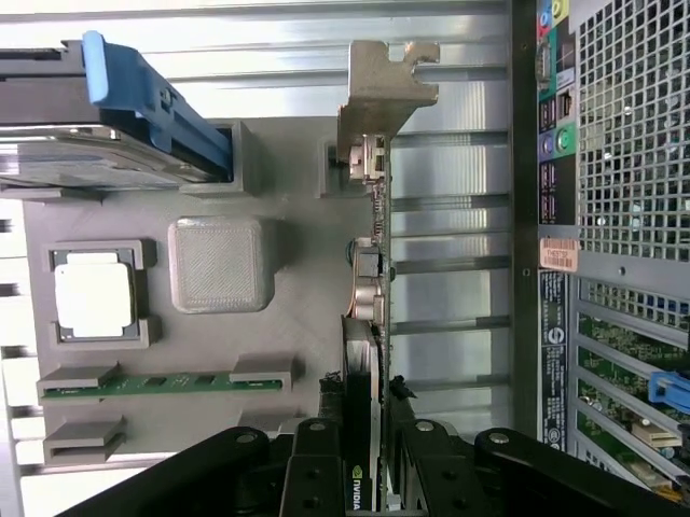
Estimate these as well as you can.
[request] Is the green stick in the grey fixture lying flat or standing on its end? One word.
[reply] Flat
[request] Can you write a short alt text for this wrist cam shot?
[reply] A black robot gripper holds a graphics card over a grey fixture of computer parts, with a PC case at the right.
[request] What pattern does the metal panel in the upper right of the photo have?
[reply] It's perforated with a dense grid of small holes.
[request] What's the depth of the black-shrouded gpu seen at <362, 399> in this frame (cm)? Return JSON.
[reply] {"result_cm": 14}
